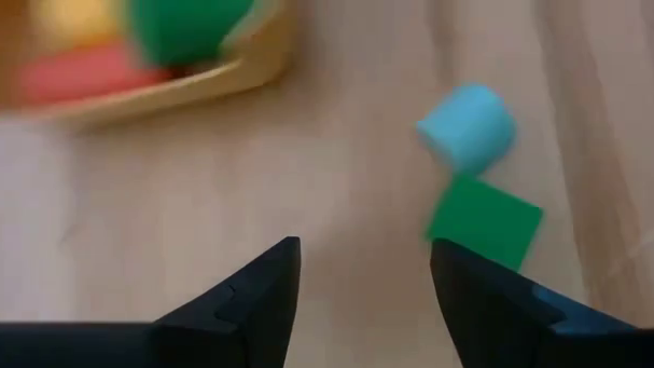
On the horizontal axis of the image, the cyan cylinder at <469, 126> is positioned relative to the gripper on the right.
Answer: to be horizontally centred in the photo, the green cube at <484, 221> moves left.
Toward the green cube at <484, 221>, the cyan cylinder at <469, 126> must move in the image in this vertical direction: down.
